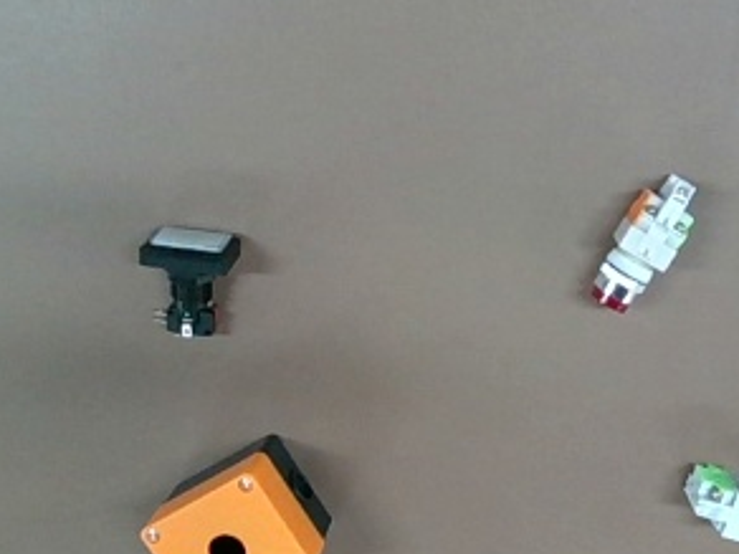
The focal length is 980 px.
What is the Euclidean distance between the spot at (79, 170) and the spot at (623, 542)? In cm, please.
=> My estimate is 40.2 centimetres.
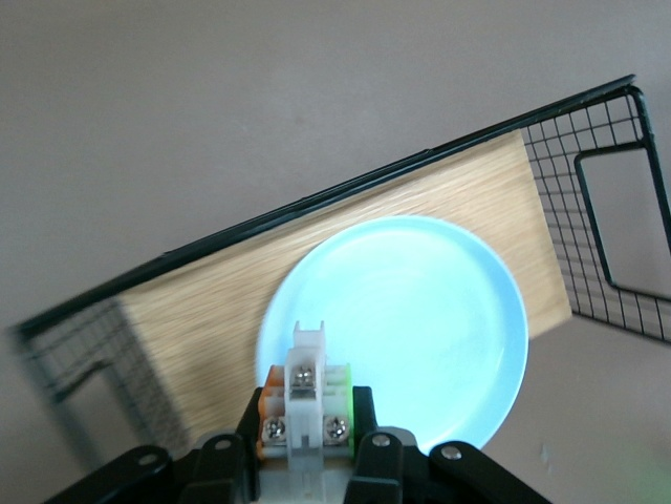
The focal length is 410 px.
What is the Euclidean distance between the spot at (244, 311) and the spot at (277, 159)? In cm, please.
=> My estimate is 20.1 centimetres.
